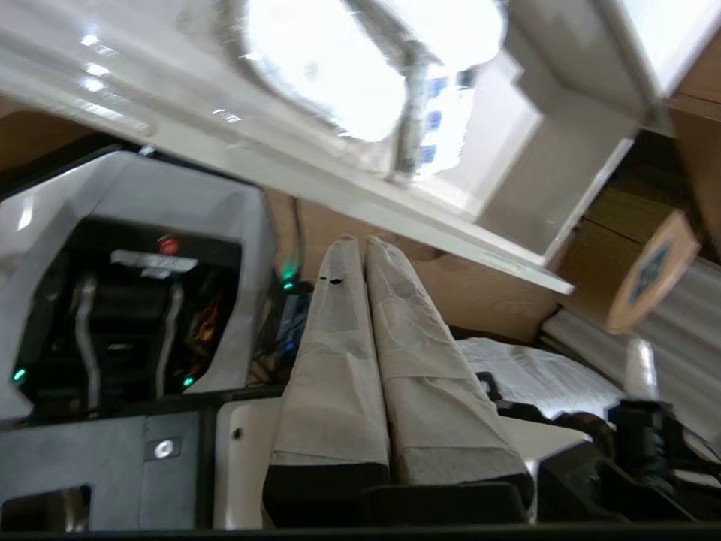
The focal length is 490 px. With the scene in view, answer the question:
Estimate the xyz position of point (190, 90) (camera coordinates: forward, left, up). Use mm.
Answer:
(481, 173, 182)

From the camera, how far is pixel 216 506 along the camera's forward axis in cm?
40.3

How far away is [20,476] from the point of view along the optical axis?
0.980 feet

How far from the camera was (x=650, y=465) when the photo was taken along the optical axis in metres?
0.515

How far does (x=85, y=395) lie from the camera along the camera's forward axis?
2.594ft

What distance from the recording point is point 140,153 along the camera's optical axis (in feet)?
2.071

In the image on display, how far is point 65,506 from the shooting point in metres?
0.320

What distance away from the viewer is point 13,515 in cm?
29.7

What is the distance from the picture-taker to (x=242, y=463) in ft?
1.354

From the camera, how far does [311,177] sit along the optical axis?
341 mm
